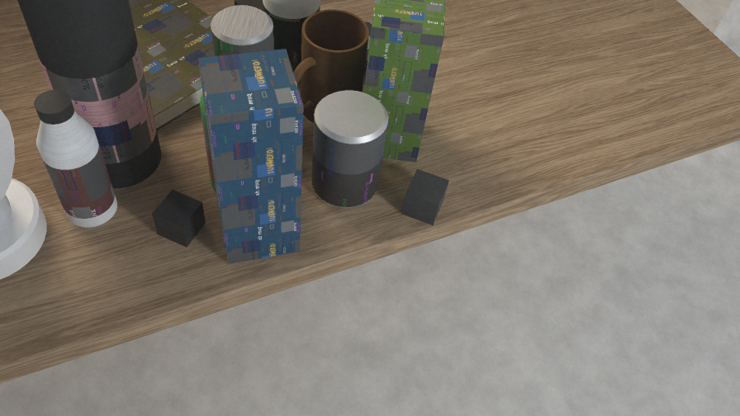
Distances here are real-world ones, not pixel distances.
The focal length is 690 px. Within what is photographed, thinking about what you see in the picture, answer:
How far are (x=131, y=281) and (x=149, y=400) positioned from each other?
73.4 cm

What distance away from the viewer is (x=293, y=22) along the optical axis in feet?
2.57

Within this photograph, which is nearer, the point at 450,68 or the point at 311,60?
the point at 311,60

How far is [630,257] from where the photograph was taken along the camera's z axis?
1.63m

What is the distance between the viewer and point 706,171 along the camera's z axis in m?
1.83

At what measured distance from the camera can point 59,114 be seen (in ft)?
1.94

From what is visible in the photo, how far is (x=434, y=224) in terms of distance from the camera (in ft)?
2.45

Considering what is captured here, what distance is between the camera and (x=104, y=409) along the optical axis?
129.4 centimetres

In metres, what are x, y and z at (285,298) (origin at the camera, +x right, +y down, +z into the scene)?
(-0.182, 0.194, 1.475)

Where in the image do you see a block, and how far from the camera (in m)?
[179, 218], 0.676 m

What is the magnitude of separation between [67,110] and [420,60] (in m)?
0.33

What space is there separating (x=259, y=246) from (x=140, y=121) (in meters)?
0.17

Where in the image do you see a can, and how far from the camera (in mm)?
[348,148], 668 mm

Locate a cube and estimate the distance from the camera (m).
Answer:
(424, 196), 0.720 m

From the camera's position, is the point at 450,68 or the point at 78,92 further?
the point at 450,68

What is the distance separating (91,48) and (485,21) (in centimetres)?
57.1

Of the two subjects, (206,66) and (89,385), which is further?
(89,385)

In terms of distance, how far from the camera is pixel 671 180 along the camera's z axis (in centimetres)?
179.6

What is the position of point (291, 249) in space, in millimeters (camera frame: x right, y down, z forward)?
(-80, 42, 700)

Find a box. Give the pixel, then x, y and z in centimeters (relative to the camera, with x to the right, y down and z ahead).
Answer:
(255, 151), at (-9.5, -4.7, 57.0)

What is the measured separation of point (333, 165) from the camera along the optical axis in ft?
2.27
